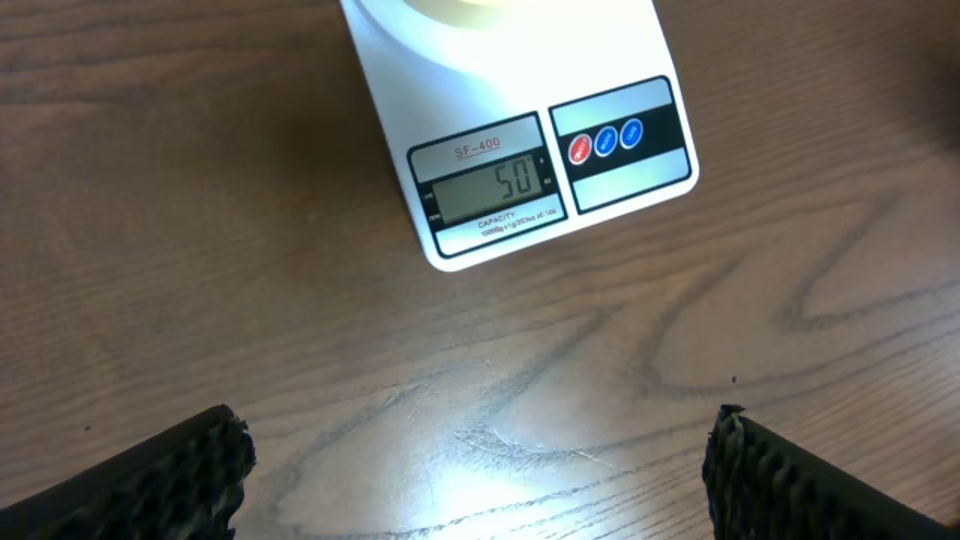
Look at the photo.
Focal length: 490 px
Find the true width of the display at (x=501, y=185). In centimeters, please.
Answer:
2.0 cm.
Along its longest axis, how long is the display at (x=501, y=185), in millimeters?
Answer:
50 mm.
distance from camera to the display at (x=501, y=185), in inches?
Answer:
9.4 in.
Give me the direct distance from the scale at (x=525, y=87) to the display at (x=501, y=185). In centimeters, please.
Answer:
4.9 cm.
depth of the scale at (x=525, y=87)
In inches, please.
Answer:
9.3 in.
